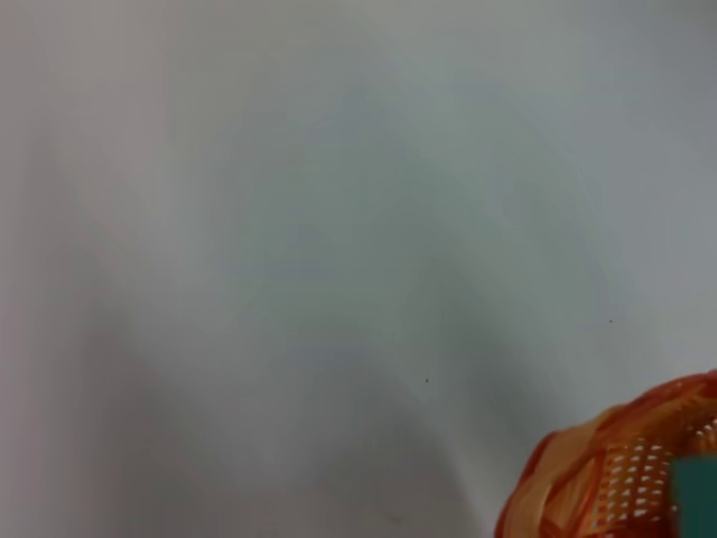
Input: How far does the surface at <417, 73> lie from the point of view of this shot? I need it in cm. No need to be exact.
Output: roughly 38 centimeters
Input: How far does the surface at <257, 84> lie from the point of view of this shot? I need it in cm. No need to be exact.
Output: roughly 34 centimeters
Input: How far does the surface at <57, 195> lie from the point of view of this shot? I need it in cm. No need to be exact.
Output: roughly 29 centimeters
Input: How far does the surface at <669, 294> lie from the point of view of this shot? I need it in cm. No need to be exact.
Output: roughly 42 centimeters
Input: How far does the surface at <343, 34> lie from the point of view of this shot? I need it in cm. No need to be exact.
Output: roughly 36 centimeters
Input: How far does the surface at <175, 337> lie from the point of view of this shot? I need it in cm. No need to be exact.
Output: roughly 29 centimeters
